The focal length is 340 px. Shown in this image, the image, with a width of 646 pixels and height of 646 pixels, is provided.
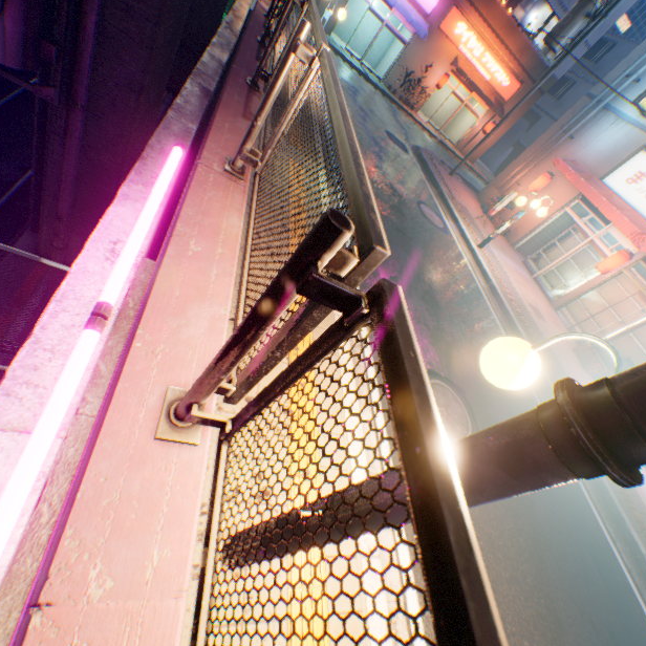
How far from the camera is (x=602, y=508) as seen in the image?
6442mm

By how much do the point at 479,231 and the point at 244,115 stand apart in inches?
471

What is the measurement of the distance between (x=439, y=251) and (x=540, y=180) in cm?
866

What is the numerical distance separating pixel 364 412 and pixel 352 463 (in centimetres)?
86

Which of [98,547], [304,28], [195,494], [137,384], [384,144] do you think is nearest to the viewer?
[98,547]

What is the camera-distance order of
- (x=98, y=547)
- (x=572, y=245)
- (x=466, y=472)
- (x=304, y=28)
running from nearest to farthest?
1. (x=466, y=472)
2. (x=98, y=547)
3. (x=304, y=28)
4. (x=572, y=245)

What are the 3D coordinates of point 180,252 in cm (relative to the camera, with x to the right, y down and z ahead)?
(-95, -47, 225)

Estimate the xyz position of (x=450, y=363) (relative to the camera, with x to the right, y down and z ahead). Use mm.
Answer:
(2357, 746, 6207)

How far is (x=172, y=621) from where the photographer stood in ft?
4.02

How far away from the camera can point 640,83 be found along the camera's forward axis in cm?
1298

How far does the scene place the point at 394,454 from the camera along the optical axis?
407 centimetres

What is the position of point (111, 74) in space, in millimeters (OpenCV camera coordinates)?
(-3761, -4417, 5950)

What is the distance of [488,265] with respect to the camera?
11104 millimetres

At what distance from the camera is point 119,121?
6516mm

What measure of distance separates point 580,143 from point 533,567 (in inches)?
661

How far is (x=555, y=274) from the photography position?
15217mm

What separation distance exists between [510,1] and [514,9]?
97 cm

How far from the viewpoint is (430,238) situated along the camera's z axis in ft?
32.2

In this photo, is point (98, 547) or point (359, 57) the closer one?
point (98, 547)

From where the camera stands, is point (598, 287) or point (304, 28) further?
point (598, 287)

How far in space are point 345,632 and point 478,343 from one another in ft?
25.1

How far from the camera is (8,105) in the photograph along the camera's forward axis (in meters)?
12.4

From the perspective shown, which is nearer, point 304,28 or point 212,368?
point 212,368
